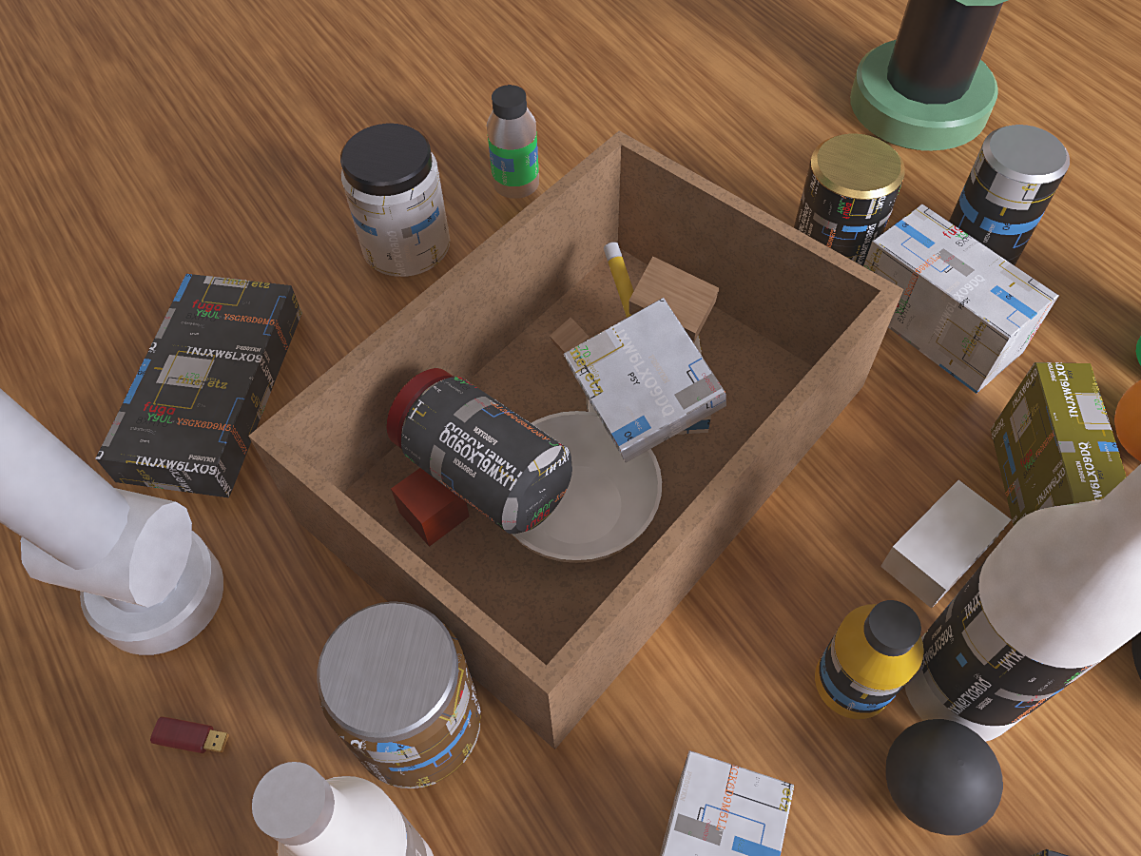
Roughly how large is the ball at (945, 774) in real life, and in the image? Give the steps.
Physical span ≈ 6.4 cm
Endpoints: (905, 815), (982, 739)
Span in pixels = √((982 − 905)² + (815 − 739)²) = 108 px
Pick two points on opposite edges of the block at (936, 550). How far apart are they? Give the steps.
Physical span ≈ 8.5 cm
Endpoints: (904, 585), (984, 499)
Span in pixels = √((984 − 904)² + (585 − 499)²) = 117 px
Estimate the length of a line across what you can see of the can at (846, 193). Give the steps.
Physical span ≈ 7.1 cm
Endpoints: (806, 179), (891, 210)
Span in pixels = √((891 − 806)² + (210 − 179)²) = 90 px
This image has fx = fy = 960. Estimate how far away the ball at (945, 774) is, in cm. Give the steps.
Distance = focal length × physical span / span in pixels = 960 × 6.4 / 108 = 56.9 cm
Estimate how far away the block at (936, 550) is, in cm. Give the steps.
Distance = focal length × physical span / span in pixels = 960 × 8.5 / 117 = 69.7 cm
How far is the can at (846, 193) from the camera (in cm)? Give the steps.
Distance = focal length × physical span / span in pixels = 960 × 7.1 / 90 = 75.7 cm
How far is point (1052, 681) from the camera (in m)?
0.52
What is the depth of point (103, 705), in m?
0.65
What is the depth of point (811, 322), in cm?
75.3
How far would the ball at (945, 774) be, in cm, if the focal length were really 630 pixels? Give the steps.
Distance = focal length × physical span / span in pixels = 630 × 6.4 / 108 = 37.3 cm
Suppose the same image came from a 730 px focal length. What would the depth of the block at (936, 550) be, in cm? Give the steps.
Distance = focal length × physical span / span in pixels = 730 × 8.5 / 117 = 53.0 cm
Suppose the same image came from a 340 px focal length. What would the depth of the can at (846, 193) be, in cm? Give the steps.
Distance = focal length × physical span / span in pixels = 340 × 7.1 / 90 = 26.8 cm
